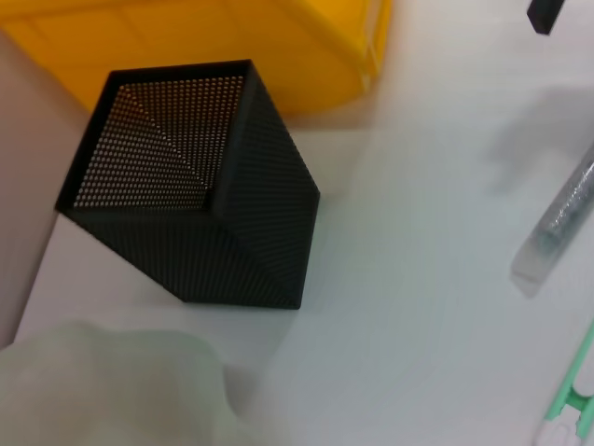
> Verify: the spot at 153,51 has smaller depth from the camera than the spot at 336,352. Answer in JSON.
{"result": false}
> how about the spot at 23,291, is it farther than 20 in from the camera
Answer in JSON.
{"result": false}
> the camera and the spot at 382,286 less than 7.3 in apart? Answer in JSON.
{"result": false}
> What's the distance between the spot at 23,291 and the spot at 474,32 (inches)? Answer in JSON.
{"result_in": 12.6}
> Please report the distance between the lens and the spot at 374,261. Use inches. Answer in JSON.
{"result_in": 11.7}
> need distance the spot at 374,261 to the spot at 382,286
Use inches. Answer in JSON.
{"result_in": 0.6}
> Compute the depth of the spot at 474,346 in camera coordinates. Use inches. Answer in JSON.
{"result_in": 10.3}
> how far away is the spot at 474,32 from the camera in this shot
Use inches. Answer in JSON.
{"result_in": 13.8}
